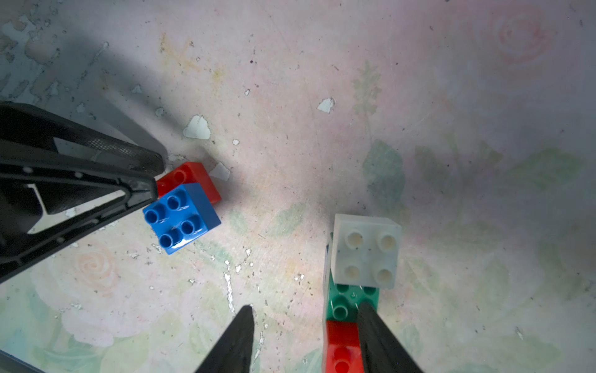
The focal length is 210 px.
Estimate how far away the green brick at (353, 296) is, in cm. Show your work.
True span ≈ 3.2 cm
Edges: (326, 294), (378, 299)
Span in pixels = √((378 - 326)² + (299 - 294)²) = 52 px
Depth = focal length × true span / span in pixels = 210 × 3.2 / 52 = 12.9 cm
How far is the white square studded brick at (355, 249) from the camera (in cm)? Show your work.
True span ≈ 3.3 cm
Edges: (332, 247), (397, 254)
Span in pixels = √((397 - 332)² + (254 - 247)²) = 65 px
Depth = focal length × true span / span in pixels = 210 × 3.3 / 65 = 10.7 cm
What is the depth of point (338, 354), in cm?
11.5
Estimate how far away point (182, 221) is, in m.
0.131
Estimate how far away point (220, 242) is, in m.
0.172
